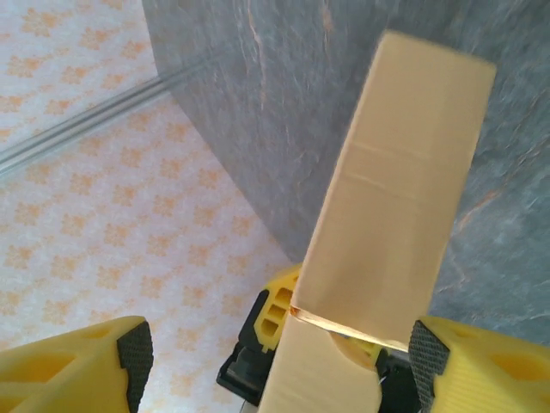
| the cardboard seen at (x=379, y=244) est. width (cm) | 4.3 |
| distance from camera to the cardboard seen at (x=379, y=244) (cm) | 11.2 |
| est. length of the cardboard seen at (x=379, y=244) (cm) | 10.8 |
